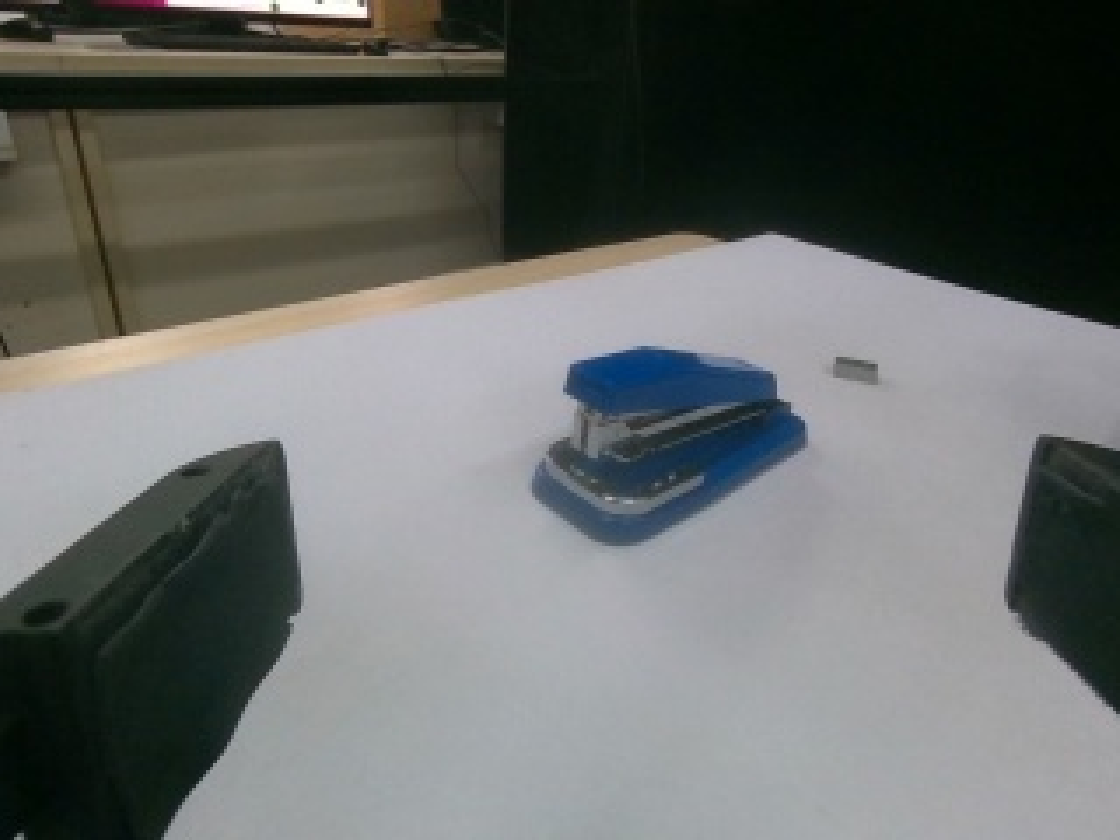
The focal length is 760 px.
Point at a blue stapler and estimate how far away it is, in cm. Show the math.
Position in the image: (684, 425)
Opposite edges: (536, 496), (753, 367)
Apparent size = sqrt((753 - 536)**2 + (496 - 367)**2) = 252 px
True size ~ 10.8 cm
Distance from the camera = focal length * true size / apparent size = 760 * 10.8 / 252 = 32.6 cm
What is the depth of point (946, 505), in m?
0.33
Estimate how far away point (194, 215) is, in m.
1.42
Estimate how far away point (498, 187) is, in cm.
188.6
